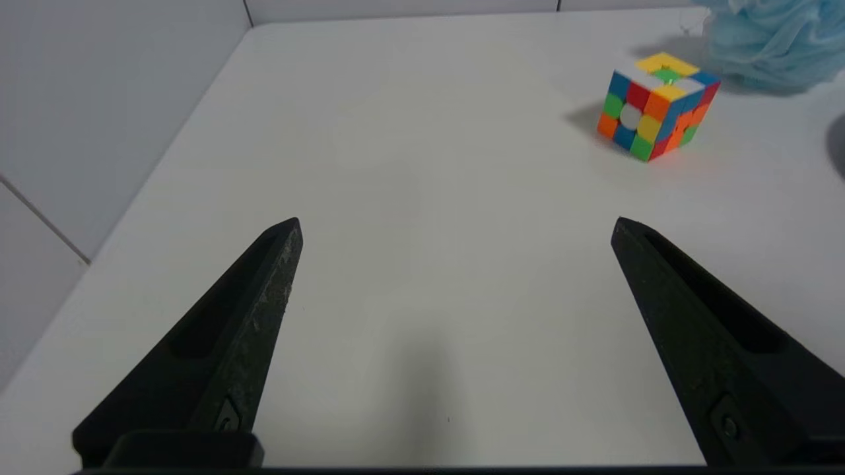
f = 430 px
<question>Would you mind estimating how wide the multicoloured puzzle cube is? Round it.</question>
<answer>8 cm</answer>
